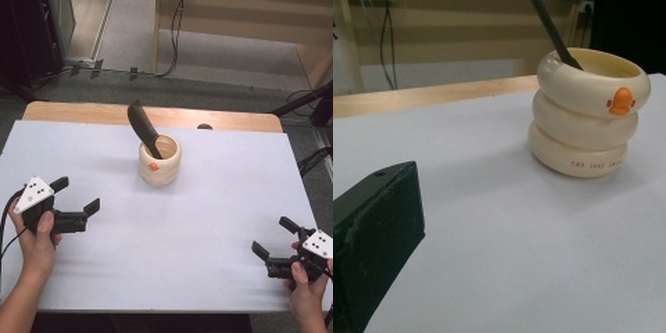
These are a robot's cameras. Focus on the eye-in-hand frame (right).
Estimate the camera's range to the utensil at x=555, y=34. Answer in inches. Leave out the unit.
9.2
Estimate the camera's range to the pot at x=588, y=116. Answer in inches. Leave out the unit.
10.0
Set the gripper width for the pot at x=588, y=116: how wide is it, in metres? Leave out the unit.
0.099
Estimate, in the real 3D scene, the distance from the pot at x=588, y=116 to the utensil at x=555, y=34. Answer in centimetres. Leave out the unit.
7.0
